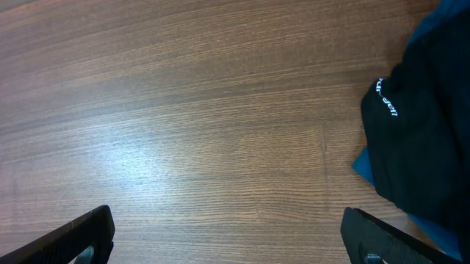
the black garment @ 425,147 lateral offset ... right: 6.6 in
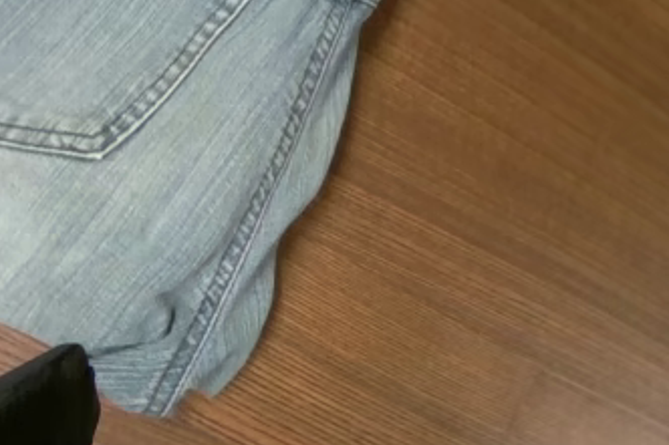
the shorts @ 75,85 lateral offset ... left: 5.6 in
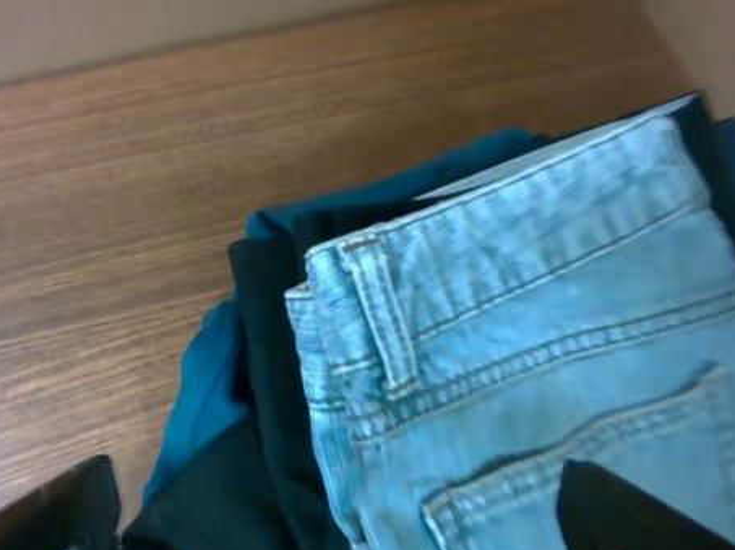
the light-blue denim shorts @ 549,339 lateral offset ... right: 2.8 in
